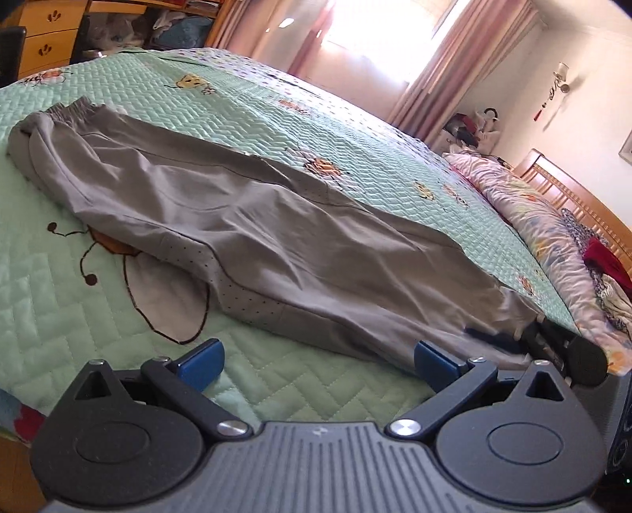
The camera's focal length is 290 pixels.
1. What's the depth to pixel column 315, row 157, in m?
Roughly 0.460 m
2. Quick one: depth of pixel column 540, row 235, in m?
Roughly 0.994 m
3. Is pixel column 368, row 47 nearer the camera than pixel column 217, row 177, or is it the reverse?
Pixel column 217, row 177
4. Tell me if pixel column 124, row 433 is beyond 0.093 m from the camera.
No
5. If I'm looking through this camera, how far away is pixel column 347, row 216, in m?
Roughly 0.324 m
6. Estimate how far from the lens pixel column 273, row 401 is. Report lengths in m.
Roughly 0.143 m
7. Estimate the real-world distance between pixel column 273, row 401 and pixel column 315, row 157. Report lengths in m.
Roughly 0.409 m
